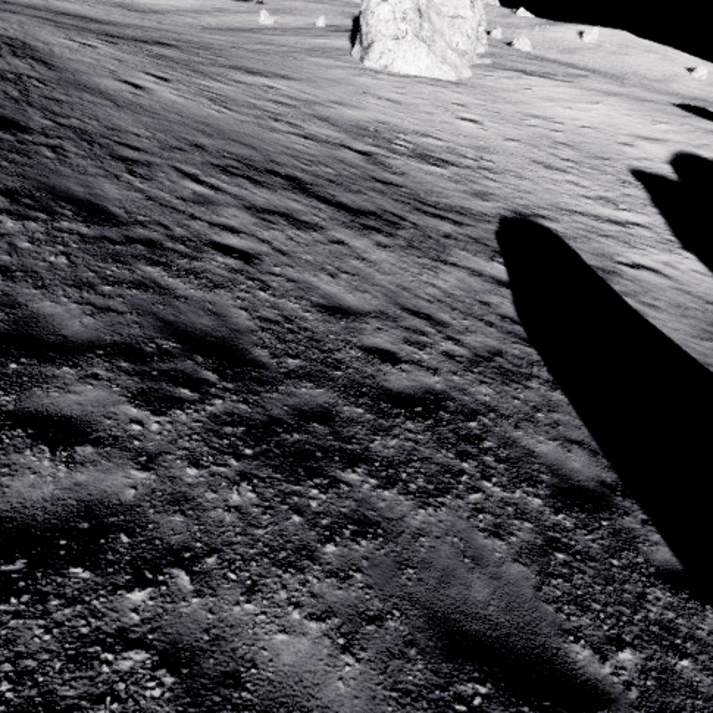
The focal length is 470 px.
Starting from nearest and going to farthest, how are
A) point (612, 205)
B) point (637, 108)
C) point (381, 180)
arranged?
point (381, 180), point (612, 205), point (637, 108)

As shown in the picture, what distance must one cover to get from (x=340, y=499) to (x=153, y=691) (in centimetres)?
192

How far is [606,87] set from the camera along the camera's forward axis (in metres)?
39.0

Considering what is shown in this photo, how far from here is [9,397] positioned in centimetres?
364

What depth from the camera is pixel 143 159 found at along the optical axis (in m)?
10.1

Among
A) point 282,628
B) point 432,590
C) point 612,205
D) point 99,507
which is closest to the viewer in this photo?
point 282,628

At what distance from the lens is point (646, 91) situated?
40312 mm

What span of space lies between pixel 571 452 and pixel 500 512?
194 cm

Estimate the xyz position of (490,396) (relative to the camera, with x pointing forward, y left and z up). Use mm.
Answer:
(6624, -1855, -554)

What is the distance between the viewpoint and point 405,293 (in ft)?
29.1

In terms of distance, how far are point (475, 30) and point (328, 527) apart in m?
48.1

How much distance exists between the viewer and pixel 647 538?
197 inches

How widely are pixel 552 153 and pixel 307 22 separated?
44243 millimetres

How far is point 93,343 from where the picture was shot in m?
4.58

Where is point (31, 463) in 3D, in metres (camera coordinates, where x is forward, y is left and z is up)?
(3.23, 2.29, -0.76)

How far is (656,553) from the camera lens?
4853 millimetres

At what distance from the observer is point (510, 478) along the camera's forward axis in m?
5.16

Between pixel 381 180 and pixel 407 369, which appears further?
pixel 381 180

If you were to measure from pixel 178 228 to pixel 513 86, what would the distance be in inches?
1380

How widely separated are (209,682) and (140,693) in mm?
345

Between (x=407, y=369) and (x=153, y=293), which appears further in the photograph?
(x=407, y=369)

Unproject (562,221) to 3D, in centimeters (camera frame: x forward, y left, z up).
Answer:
(1800, -774, 510)

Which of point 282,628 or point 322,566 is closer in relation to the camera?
point 282,628
